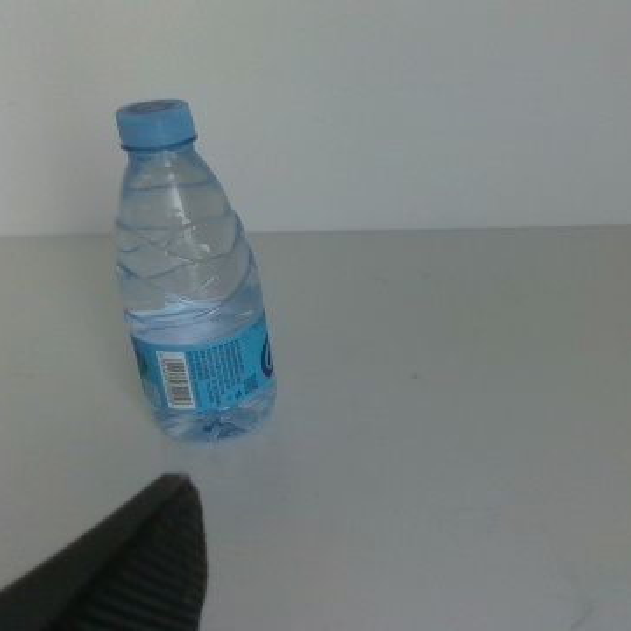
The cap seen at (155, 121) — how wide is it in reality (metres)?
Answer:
0.030 metres or so.
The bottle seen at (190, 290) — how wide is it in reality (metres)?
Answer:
0.063 metres or so.
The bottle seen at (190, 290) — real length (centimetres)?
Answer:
16.7 centimetres, roughly.
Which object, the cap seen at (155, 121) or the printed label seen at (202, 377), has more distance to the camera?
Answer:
The printed label is the more distant one.
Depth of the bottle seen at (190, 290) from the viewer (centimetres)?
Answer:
Looks like 36.5 centimetres.
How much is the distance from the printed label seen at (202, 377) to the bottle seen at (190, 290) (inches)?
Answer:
I'd say 1.8 inches.
